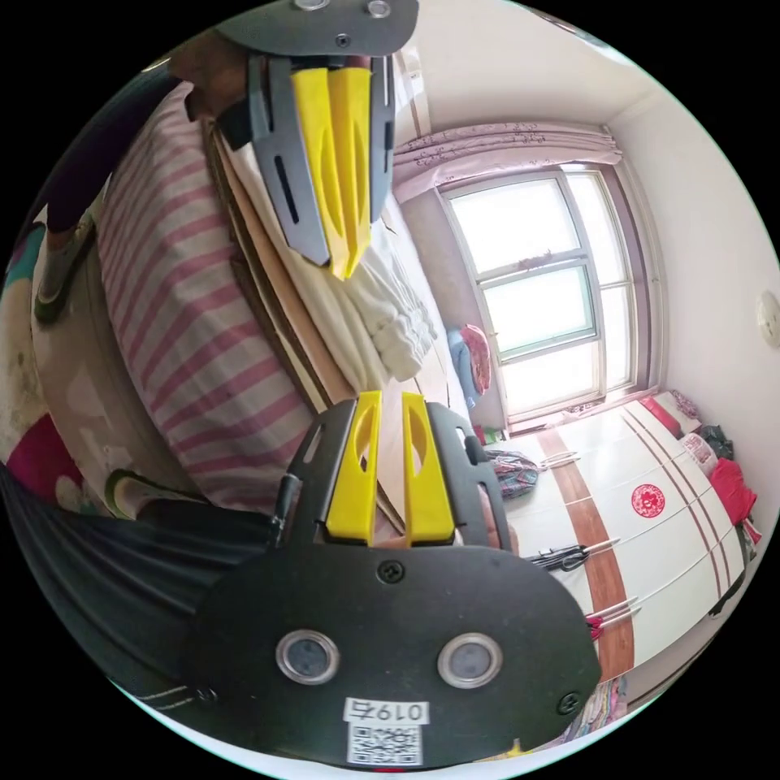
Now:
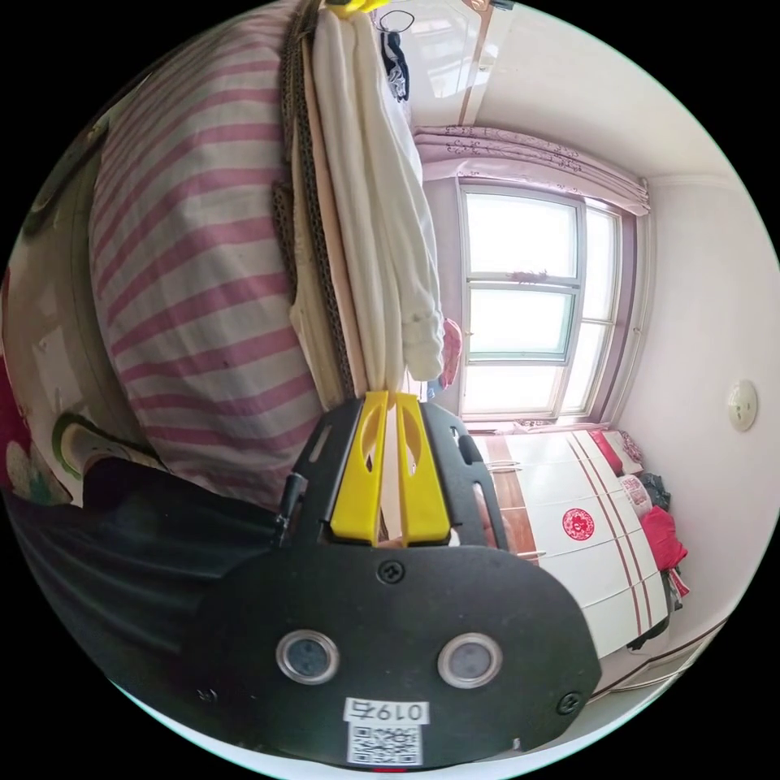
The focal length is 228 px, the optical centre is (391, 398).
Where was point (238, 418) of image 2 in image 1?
[247, 437]
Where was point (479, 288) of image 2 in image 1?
[491, 287]
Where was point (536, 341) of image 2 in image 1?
[563, 323]
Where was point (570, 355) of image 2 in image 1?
[600, 327]
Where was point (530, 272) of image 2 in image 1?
[535, 256]
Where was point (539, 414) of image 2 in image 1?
[587, 397]
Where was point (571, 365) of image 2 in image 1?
[604, 337]
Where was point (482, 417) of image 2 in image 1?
[530, 414]
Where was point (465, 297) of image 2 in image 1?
[479, 300]
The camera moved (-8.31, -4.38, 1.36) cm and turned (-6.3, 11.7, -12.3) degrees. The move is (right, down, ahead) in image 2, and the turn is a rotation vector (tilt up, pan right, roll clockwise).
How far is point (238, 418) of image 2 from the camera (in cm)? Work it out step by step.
Match in image 1: (247, 437)
Lens distortion: too large to triangulate
Depth ≈ 20.9 cm
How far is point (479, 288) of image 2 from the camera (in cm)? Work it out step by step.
Match in image 1: (491, 287)
Lens distortion: too large to triangulate
Depth ≈ 255.8 cm
